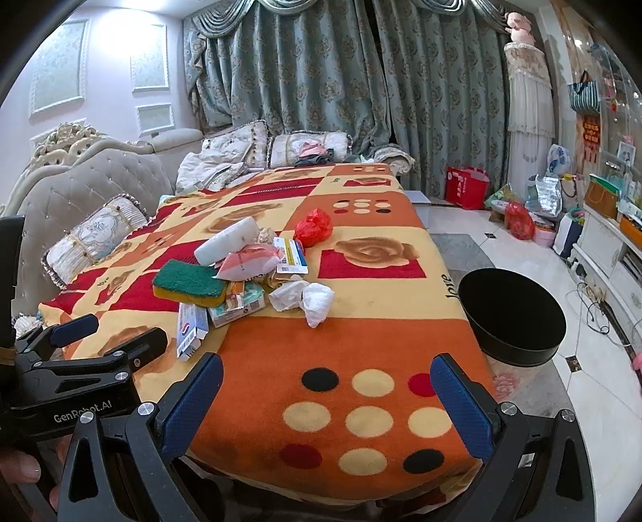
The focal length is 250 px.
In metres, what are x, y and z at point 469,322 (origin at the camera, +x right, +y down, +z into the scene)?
(0.188, 0.047, 0.274)

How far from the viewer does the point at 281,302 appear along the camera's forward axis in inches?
12.35

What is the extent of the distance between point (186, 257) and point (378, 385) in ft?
1.557

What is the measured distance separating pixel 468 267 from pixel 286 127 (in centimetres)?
177.4

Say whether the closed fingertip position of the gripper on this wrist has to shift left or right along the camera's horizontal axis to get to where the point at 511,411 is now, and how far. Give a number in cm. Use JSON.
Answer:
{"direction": "right", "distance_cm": 6.1}

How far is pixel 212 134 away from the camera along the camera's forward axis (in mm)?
1943

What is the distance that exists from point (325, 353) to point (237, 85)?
96.28 inches

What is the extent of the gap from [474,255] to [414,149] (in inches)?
46.66

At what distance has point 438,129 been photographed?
173.6 cm

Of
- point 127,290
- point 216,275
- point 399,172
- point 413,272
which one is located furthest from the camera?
point 399,172

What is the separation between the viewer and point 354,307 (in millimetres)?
312

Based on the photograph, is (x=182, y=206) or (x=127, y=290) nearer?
(x=127, y=290)

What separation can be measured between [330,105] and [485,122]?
147.5 cm

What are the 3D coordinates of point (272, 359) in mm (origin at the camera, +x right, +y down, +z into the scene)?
(-54, 80, 257)

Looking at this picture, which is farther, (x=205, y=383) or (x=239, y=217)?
(x=239, y=217)

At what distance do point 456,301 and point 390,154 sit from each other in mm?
1347

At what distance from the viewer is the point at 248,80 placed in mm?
1595

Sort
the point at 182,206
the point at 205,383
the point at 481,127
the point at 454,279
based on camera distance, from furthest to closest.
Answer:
the point at 481,127, the point at 454,279, the point at 182,206, the point at 205,383

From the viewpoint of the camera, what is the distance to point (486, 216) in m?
1.758

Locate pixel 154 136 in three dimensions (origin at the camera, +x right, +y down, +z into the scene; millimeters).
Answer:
(-1423, -1265, 1454)

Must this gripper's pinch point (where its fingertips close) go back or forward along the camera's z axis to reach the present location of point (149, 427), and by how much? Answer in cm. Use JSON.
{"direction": "back", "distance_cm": 7.5}

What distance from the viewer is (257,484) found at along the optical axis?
0.510 ft

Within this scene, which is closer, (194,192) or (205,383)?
(205,383)

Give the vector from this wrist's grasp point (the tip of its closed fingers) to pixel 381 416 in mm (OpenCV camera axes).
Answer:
(51, 79, 64)

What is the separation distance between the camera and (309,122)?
1729mm

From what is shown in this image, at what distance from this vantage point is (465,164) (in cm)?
190.6

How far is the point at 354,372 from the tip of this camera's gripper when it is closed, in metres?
0.121
